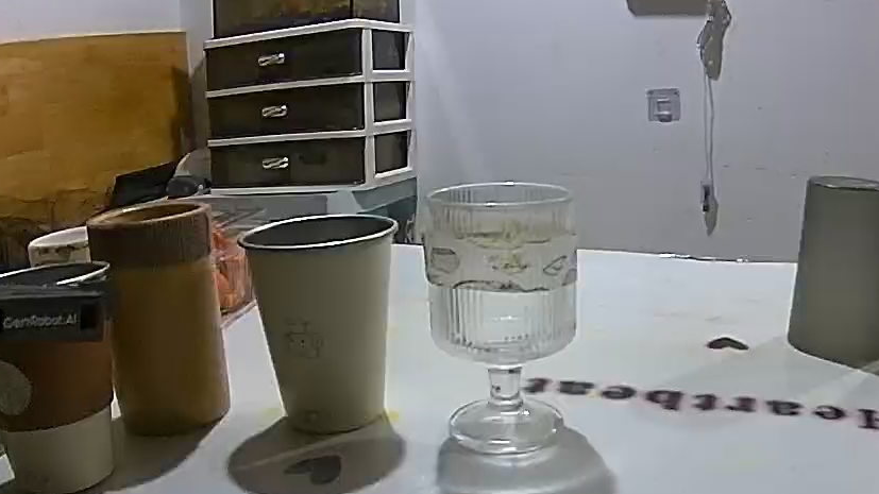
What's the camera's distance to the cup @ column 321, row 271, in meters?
Estimated at 0.372 m.

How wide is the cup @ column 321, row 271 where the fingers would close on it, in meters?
About 0.064 m.

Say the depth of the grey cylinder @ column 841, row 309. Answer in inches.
Roughly 19.0 in from the viewpoint.

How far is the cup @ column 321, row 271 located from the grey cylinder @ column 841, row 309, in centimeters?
Somewhere around 32.7 cm.

